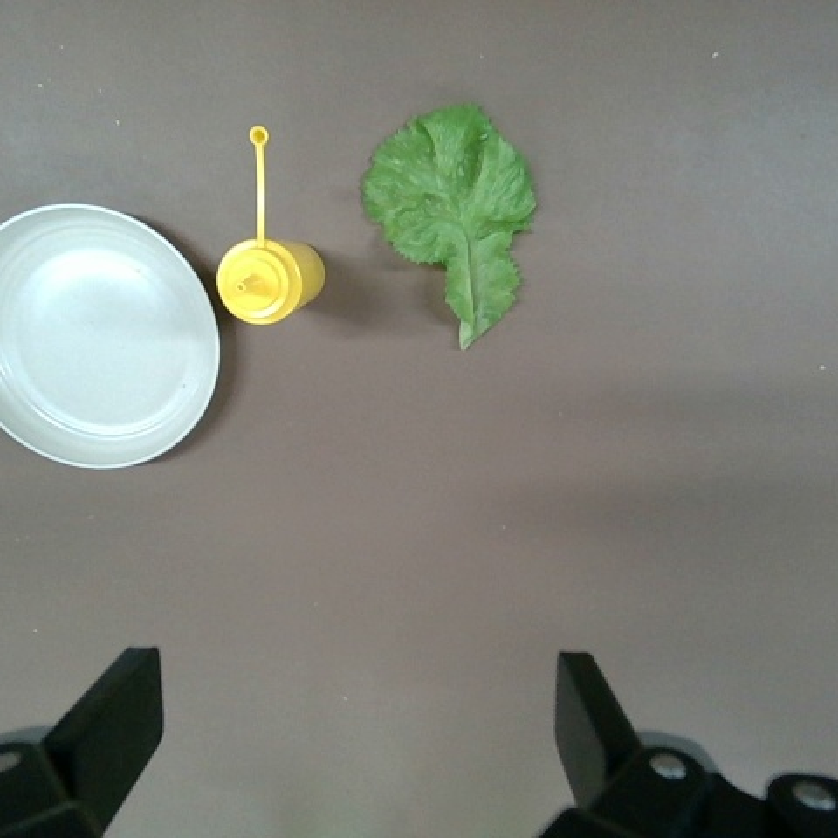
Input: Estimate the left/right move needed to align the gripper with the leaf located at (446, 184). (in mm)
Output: right by 40 millimeters
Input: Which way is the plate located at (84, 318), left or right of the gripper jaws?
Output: left
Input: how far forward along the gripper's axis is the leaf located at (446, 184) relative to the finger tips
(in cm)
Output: 34.6 centimeters
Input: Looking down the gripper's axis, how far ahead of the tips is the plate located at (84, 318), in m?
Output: 0.367 meters
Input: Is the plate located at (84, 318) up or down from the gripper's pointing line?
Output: up
